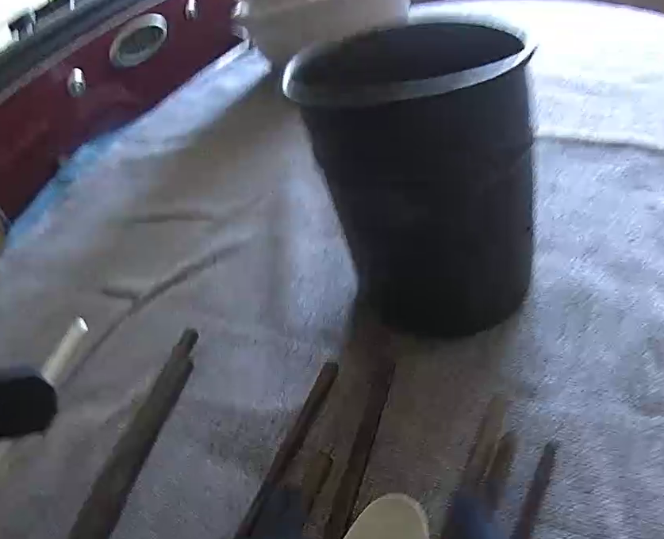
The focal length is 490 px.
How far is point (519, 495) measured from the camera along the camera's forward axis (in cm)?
13.1

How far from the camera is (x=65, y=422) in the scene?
0.708 ft

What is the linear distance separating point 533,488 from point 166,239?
0.26 metres

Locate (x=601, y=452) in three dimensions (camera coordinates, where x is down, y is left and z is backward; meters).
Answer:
(0.057, -0.088, -0.132)

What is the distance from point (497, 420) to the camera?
0.15 m

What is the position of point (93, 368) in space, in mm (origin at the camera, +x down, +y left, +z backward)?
(48, 130, -237)

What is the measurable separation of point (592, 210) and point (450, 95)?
0.453 ft

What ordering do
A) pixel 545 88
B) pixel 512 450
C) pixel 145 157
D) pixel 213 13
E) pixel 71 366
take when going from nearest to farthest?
1. pixel 512 450
2. pixel 71 366
3. pixel 545 88
4. pixel 145 157
5. pixel 213 13

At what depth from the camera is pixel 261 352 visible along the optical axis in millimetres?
208

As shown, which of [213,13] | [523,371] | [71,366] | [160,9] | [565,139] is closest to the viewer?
[523,371]

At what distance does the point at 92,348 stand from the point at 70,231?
0.18 metres

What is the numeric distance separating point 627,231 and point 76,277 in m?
0.34

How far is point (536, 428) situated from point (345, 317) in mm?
93

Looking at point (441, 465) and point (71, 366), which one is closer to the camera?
point (441, 465)

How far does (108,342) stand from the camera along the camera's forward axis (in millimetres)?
248

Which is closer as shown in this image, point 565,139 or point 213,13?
point 565,139

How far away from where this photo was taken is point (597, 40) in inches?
15.50

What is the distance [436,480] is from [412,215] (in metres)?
0.09

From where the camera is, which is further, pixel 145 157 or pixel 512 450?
pixel 145 157

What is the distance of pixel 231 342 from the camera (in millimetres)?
217

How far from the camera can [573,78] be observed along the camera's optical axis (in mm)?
333

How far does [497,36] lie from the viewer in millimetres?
151

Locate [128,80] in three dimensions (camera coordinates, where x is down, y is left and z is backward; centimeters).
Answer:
(-26.8, 27.6, -59.1)
